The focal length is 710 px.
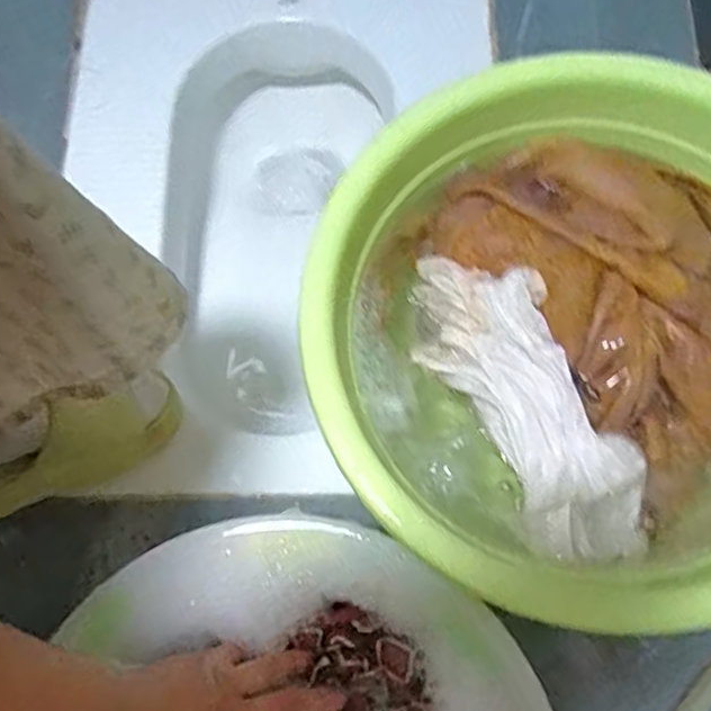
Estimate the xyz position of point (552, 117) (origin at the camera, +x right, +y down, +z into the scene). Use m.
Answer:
(0.149, -0.179, 0.532)

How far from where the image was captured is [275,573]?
1.600ft

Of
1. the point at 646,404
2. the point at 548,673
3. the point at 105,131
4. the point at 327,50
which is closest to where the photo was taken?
the point at 646,404

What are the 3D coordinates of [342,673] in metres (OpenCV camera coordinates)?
(-0.009, 0.211, 0.471)

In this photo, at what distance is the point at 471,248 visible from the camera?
52.8cm

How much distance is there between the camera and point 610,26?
80.4 centimetres

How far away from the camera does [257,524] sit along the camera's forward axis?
49.7 cm

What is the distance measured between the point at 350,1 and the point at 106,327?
1.799ft

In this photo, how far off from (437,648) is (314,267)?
0.269 meters

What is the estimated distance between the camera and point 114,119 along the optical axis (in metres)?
0.717

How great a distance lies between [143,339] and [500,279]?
255 mm

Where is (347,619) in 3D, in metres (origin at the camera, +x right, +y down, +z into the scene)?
(-0.006, 0.176, 0.474)

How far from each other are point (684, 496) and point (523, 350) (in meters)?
0.152

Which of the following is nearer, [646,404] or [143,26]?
[646,404]

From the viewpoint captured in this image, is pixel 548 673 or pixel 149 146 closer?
pixel 548 673

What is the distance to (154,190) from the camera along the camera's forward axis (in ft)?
2.306

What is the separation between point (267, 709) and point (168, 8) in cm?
69.2

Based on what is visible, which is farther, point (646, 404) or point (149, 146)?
point (149, 146)

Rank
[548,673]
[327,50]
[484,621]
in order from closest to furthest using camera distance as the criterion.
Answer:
[484,621], [548,673], [327,50]

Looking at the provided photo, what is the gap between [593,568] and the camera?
1.537 feet

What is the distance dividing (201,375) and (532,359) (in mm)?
371

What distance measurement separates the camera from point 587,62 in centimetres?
50.6

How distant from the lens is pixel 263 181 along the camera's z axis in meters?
0.848
